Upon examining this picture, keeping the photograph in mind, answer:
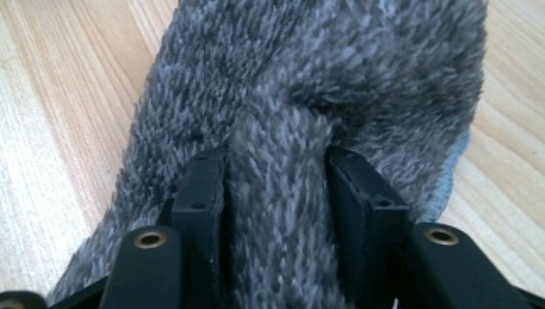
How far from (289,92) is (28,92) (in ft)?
0.353

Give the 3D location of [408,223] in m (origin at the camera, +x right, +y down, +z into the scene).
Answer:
(0.026, 0.013, 0.073)

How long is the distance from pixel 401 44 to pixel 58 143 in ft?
0.379

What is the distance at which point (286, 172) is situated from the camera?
8.2 centimetres

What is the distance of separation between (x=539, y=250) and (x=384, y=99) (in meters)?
0.087

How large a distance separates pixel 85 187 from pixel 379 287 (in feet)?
0.318

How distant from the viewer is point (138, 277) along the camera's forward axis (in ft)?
0.181

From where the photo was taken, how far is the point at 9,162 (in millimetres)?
121

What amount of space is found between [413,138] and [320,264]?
0.167 feet

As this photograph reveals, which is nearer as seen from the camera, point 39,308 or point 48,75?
point 39,308

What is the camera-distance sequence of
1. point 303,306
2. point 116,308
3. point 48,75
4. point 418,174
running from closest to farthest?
point 116,308 < point 303,306 < point 418,174 < point 48,75

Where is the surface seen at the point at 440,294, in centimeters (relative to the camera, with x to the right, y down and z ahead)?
(2.5, 2.1, 5.6)

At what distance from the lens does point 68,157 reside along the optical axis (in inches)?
4.91

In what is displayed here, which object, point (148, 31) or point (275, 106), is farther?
point (148, 31)

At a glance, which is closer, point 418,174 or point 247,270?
point 247,270

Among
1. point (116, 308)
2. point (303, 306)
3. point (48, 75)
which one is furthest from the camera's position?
point (48, 75)

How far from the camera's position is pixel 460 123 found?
11.7 cm

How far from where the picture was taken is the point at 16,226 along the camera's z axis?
0.366 feet

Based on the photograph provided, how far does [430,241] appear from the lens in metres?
0.068

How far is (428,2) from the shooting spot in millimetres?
93

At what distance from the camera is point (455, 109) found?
0.363ft

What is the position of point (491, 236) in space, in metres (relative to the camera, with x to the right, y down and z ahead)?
(0.076, 0.029, 0.134)
